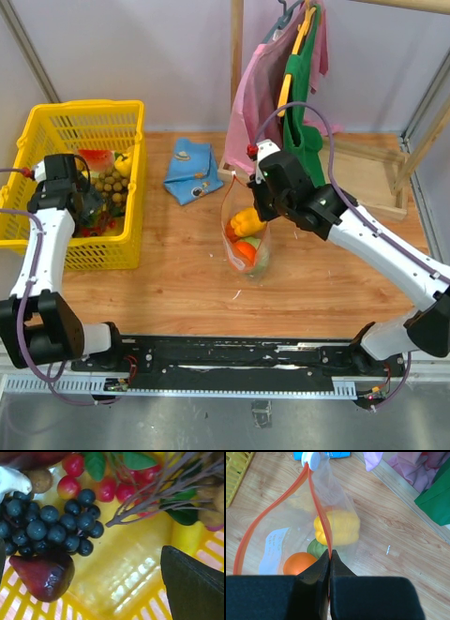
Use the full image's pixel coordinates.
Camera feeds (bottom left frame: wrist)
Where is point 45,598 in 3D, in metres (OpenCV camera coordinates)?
(-0.060, 0.056, 0.241)

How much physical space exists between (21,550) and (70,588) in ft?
0.265

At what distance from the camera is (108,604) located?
323 millimetres

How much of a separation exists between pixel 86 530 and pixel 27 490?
7.0cm

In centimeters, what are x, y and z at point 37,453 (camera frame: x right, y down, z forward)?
(-6.3, -7.0, 21.9)

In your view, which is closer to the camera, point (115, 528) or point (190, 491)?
point (190, 491)

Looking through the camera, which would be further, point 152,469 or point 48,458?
point 152,469

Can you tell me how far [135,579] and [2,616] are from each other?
0.162m

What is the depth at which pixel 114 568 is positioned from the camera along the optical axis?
31.4cm

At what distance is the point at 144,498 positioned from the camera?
24.7cm

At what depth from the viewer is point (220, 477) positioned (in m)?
0.221

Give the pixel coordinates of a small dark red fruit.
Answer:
[43,577]

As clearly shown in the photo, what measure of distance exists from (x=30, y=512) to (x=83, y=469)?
69 mm

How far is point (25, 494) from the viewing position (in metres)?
0.260

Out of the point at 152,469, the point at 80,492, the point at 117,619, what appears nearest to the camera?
the point at 152,469

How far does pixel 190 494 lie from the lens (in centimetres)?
24.7

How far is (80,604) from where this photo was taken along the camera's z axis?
0.318 metres

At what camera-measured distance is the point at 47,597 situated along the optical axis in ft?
0.790
